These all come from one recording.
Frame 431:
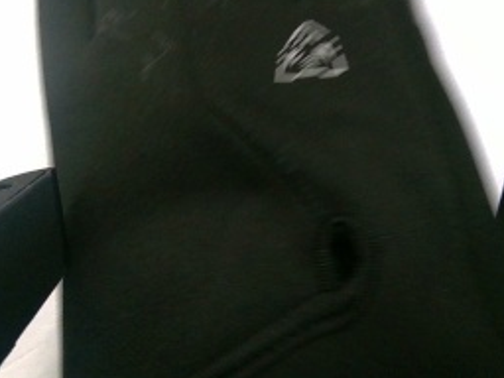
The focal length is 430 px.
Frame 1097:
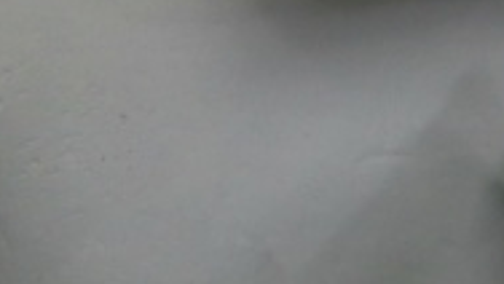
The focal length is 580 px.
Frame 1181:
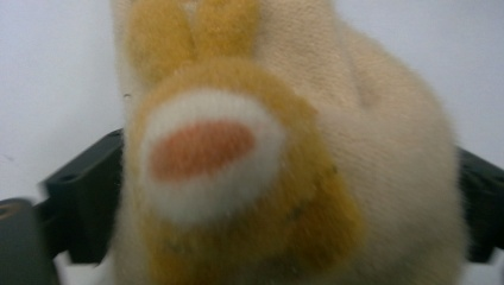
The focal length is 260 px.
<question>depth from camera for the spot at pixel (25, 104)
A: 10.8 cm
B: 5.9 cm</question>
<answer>A: 10.8 cm</answer>
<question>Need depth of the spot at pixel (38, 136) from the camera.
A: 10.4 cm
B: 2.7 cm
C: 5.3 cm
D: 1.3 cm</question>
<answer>A: 10.4 cm</answer>
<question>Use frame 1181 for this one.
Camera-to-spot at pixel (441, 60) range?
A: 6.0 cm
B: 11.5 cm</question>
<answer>B: 11.5 cm</answer>
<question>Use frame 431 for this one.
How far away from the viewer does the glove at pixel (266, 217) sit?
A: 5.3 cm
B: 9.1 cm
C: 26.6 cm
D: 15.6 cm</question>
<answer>B: 9.1 cm</answer>
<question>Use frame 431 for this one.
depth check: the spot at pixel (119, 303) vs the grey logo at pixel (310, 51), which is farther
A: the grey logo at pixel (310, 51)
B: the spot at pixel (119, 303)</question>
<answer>A: the grey logo at pixel (310, 51)</answer>
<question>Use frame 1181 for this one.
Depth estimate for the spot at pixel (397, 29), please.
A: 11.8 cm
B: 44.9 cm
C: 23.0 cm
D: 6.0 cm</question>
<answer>A: 11.8 cm</answer>
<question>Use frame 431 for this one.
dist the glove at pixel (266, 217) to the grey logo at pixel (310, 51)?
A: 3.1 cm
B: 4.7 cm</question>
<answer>B: 4.7 cm</answer>
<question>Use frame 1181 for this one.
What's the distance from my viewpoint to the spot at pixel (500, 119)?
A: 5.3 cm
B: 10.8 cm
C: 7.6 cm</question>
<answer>B: 10.8 cm</answer>
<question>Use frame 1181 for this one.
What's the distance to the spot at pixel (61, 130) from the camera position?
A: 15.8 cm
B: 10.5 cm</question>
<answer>B: 10.5 cm</answer>
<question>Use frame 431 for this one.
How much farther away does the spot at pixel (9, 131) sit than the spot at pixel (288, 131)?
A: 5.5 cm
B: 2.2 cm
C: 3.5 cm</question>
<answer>C: 3.5 cm</answer>
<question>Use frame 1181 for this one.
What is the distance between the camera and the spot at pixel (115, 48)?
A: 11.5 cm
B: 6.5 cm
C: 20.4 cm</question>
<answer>A: 11.5 cm</answer>
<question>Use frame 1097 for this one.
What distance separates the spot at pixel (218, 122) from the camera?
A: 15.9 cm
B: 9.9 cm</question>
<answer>B: 9.9 cm</answer>
